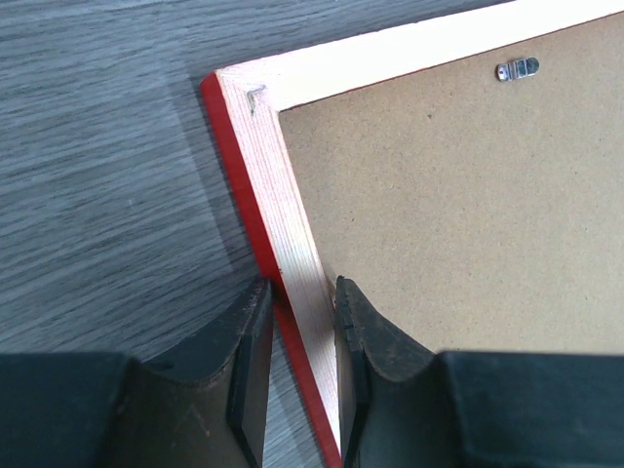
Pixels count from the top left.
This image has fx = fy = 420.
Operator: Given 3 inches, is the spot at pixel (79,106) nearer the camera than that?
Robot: No.
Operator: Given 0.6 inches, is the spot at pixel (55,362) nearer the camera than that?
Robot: No.
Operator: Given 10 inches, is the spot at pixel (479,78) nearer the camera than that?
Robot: Yes.
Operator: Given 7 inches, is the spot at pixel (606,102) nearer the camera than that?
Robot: No.
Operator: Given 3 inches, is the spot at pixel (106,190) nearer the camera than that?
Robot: No.
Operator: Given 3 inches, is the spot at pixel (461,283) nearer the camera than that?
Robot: No.
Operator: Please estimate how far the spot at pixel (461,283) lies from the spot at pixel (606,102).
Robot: 5.3 inches.
